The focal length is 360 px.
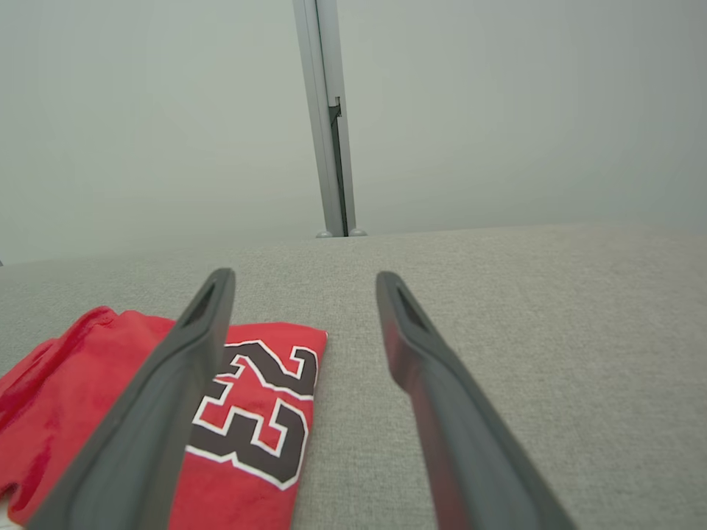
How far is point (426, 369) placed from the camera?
7.7cm

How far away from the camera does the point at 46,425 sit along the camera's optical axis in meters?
0.190

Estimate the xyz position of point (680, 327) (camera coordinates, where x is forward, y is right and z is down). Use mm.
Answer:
(275, 232, 44)

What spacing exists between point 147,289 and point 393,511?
331 mm

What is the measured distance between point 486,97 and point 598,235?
1.062 ft

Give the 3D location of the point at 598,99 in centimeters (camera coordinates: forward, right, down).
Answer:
(60.6, 38.9, -26.5)

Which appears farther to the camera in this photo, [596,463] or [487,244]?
[487,244]

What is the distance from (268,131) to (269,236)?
22.3 cm

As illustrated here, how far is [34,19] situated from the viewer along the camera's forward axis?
58.0cm

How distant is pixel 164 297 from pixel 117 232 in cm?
59.5

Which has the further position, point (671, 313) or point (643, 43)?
point (643, 43)

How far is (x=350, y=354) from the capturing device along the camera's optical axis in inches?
10.43

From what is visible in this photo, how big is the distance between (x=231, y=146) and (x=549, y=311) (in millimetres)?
612

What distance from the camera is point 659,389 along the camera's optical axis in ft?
0.754

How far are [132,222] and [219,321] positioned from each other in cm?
86.0

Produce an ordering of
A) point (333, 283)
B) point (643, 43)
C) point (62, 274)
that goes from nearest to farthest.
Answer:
1. point (333, 283)
2. point (62, 274)
3. point (643, 43)

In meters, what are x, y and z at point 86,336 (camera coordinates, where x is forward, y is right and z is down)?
(0.252, -0.205, 0.055)

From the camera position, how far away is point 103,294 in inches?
14.80

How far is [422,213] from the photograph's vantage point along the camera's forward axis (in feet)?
2.393

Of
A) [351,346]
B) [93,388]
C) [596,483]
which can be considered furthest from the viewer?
[351,346]

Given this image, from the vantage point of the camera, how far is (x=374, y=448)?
0.206 meters

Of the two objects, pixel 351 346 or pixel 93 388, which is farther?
pixel 351 346

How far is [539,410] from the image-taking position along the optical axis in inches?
8.75
